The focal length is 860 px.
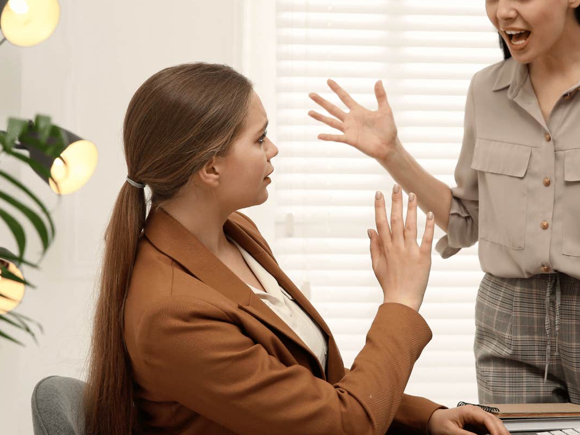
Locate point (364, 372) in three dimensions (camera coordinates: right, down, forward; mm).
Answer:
(116, 240, 1324)

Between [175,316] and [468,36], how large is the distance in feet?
7.21

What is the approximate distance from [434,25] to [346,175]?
632mm

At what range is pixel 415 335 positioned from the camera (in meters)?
1.38

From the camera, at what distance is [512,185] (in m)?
1.89

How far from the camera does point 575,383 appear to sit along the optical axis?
1.79m

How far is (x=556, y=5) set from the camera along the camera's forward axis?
1806 mm

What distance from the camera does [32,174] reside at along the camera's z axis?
2946 mm

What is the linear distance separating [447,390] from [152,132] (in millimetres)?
2014

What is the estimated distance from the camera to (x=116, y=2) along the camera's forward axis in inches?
118

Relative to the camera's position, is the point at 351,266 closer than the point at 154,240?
No

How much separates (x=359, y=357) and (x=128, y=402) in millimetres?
361

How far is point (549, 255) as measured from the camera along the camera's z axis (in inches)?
70.1

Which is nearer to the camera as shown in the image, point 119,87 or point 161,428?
point 161,428

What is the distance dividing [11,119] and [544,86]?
3.96 feet

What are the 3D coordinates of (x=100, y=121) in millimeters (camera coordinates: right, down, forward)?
(-653, -332, 2993)

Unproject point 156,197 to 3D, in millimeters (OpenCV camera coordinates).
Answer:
(-224, -34, 1456)

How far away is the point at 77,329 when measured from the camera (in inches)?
118

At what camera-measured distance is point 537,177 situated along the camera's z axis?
73.3 inches

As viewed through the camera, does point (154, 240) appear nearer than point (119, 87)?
Yes

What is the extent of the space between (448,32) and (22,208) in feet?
7.47
